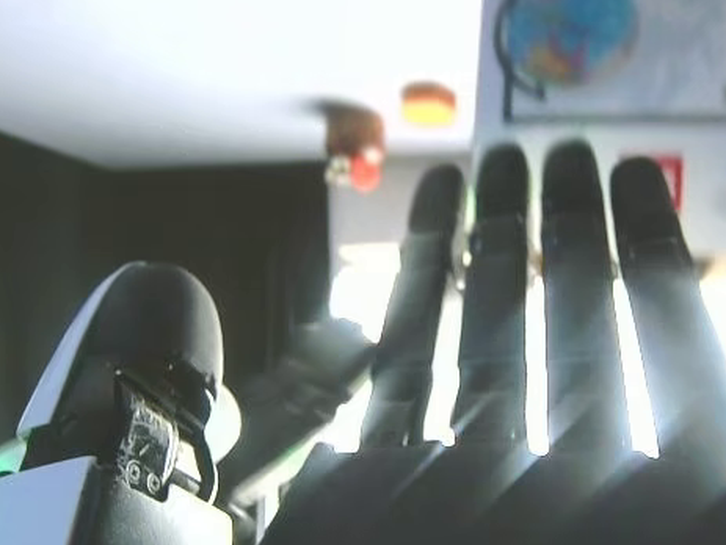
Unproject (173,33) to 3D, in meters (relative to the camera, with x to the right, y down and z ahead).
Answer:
(-0.122, -0.155, 0.357)

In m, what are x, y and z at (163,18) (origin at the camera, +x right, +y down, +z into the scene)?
(-0.122, -0.157, 0.341)

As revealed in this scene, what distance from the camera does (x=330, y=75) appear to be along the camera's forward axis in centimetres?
37.7

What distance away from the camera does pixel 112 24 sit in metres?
0.357

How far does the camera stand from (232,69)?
0.389 meters

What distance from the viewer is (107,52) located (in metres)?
0.392

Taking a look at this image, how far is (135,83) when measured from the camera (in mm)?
433

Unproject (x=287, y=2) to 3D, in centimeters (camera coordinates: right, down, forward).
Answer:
(-4.2, -15.4, 30.8)

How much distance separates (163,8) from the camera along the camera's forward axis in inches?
13.05

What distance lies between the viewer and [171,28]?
0.351 meters

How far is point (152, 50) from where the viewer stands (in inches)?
15.04

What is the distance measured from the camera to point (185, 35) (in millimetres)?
357
